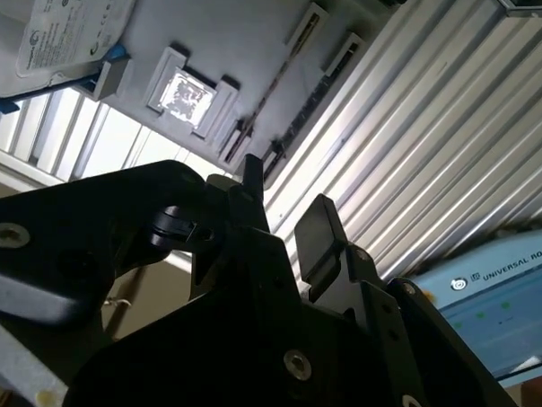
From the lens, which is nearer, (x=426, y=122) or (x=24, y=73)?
(x=24, y=73)

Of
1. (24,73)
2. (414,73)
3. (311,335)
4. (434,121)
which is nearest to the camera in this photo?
(311,335)

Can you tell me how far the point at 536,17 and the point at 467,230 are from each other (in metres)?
0.20

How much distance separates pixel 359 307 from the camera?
9.2 centimetres

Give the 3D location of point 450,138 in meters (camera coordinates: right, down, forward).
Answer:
(0.166, -0.060, 0.327)

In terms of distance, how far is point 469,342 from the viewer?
0.41 metres

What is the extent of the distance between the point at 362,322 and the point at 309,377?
0.100ft

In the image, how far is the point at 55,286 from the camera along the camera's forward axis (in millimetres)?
61

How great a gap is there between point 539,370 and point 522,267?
175mm

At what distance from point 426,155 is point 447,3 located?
0.13 meters

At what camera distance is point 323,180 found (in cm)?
34.8

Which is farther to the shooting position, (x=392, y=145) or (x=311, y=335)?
(x=392, y=145)

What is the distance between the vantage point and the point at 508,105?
312mm

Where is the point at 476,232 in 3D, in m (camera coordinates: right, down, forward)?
(0.220, 0.031, 0.377)

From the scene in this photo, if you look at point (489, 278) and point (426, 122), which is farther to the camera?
point (489, 278)

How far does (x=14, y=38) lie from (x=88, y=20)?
0.06 meters

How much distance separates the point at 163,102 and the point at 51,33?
4.29 inches

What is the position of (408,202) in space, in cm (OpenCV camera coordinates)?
(14.1, -0.1, 36.2)

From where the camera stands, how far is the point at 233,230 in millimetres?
97

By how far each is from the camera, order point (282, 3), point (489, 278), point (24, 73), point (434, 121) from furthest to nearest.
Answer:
point (489, 278) → point (434, 121) → point (282, 3) → point (24, 73)

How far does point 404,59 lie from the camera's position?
0.967 feet

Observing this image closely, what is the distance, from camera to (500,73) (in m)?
0.30

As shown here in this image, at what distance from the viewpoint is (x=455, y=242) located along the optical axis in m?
0.38
